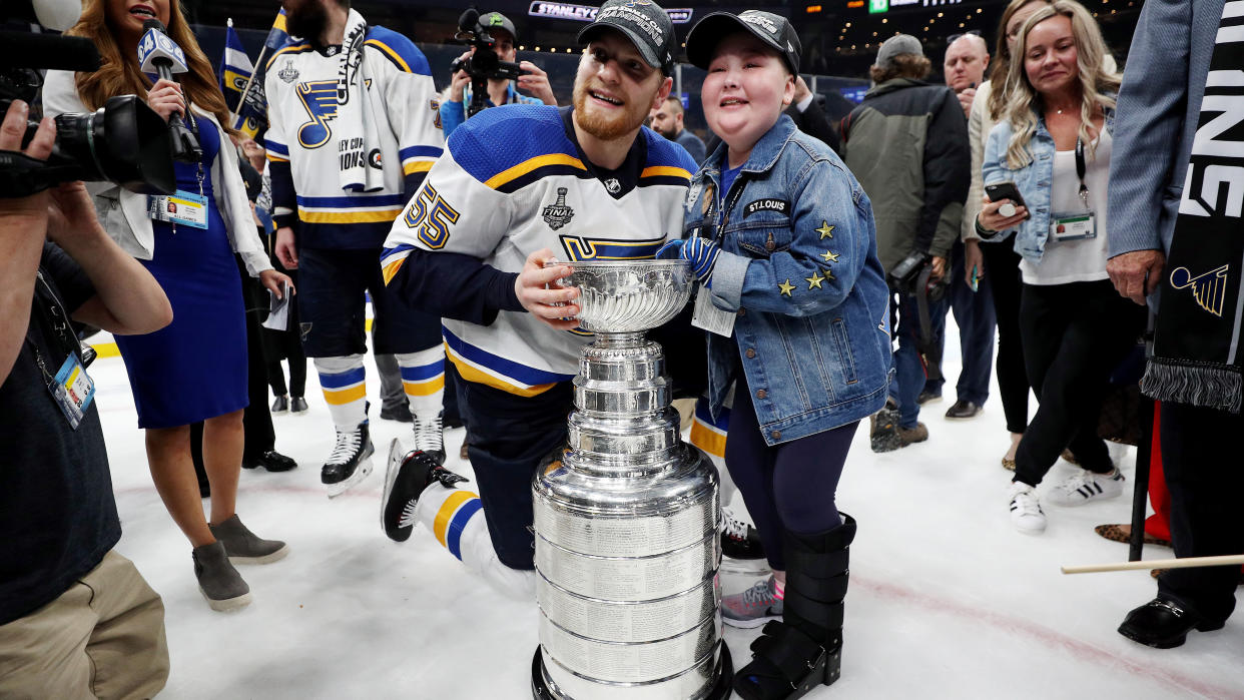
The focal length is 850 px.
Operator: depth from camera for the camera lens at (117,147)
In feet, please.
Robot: 3.8 ft.
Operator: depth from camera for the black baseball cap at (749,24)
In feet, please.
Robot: 5.2 ft.
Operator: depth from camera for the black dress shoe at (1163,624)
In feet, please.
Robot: 6.2 ft.
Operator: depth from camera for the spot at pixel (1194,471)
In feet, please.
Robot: 5.9 ft.
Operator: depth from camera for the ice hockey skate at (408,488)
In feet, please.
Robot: 7.2 ft.
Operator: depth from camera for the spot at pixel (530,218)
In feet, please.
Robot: 6.3 ft.
